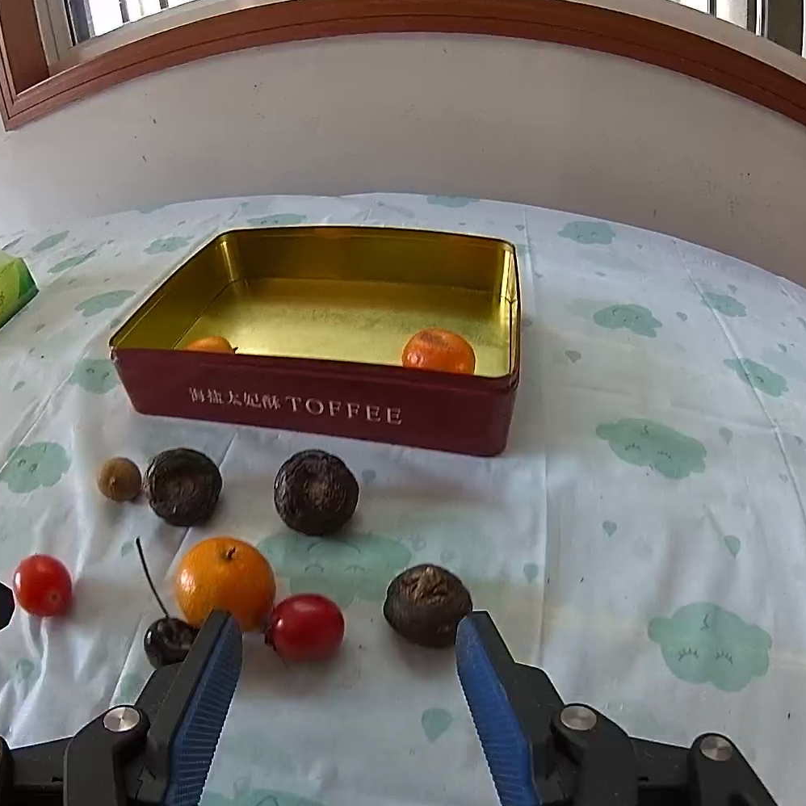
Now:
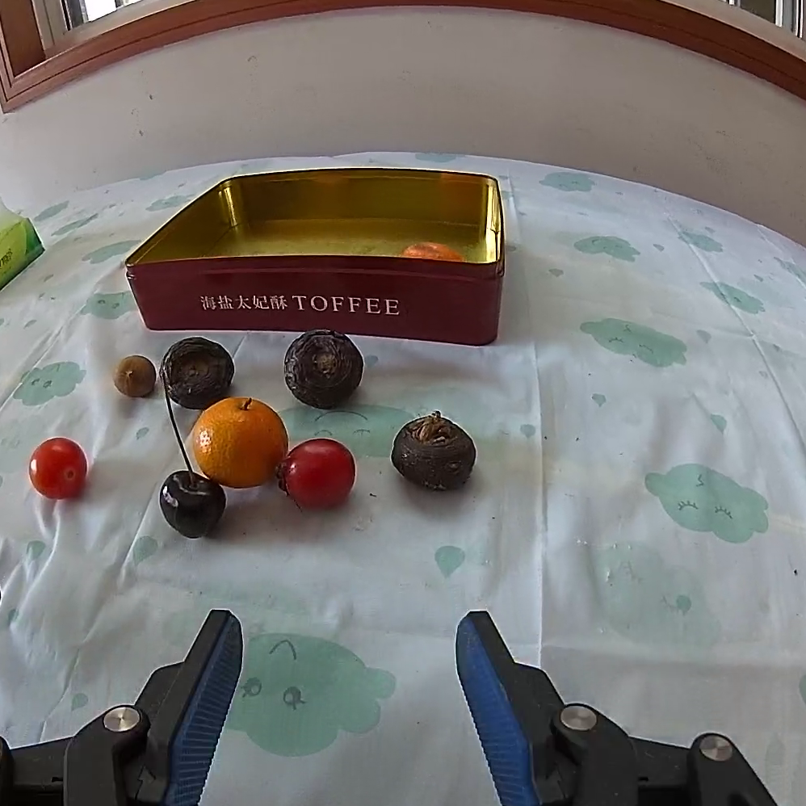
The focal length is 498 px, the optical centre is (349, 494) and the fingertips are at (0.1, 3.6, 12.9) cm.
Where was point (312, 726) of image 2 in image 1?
out of view
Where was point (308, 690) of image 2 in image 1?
out of view
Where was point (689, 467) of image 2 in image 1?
[696, 606]
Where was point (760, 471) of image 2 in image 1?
[768, 602]
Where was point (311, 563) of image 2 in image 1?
[297, 720]
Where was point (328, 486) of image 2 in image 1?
[316, 643]
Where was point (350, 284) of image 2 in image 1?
[348, 390]
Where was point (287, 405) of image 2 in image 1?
[276, 530]
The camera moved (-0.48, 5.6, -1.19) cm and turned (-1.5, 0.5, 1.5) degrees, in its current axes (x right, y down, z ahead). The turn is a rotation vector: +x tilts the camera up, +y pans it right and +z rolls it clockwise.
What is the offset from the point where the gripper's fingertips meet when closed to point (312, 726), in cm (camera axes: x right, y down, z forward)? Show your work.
In image 1: out of view, so can't triangulate
Depth ≈ 15.3 cm
Right of the camera ≈ -1.2 cm
Down from the camera ≈ 7.7 cm
Offset = (right, down, depth) − fingertips = (-1.2, 7.7, 15.3) − (0.1, 3.6, 12.9) = (-1.3, 4.1, 2.4) cm
Would closing now pinch that exact spot? no
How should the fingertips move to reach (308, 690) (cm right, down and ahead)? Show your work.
In image 1: out of view, so can't triangulate
Depth ≈ 16.0 cm
Right of the camera ≈ -1.4 cm
Down from the camera ≈ 6.7 cm
Offset = (right, down, depth) − fingertips = (-1.4, 6.7, 16.0) − (0.1, 3.6, 12.9) = (-1.5, 3.1, 3.1) cm
Would closing now pinch that exact spot? no
